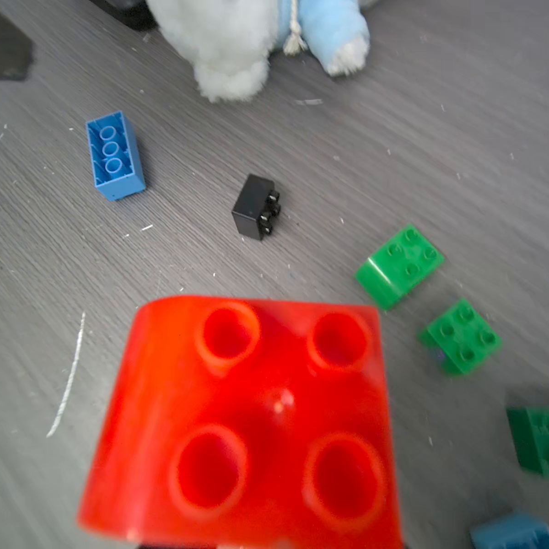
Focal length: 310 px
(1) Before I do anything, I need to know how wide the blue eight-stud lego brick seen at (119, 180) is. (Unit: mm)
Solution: 36 mm
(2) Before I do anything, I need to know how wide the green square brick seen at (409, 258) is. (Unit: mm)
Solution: 31 mm
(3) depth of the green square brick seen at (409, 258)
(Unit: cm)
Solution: 20 cm
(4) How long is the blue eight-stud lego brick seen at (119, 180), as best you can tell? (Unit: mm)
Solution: 69 mm
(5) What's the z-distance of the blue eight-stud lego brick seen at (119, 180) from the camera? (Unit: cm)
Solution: 23 cm
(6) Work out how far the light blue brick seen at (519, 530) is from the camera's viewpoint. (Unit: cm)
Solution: 15 cm
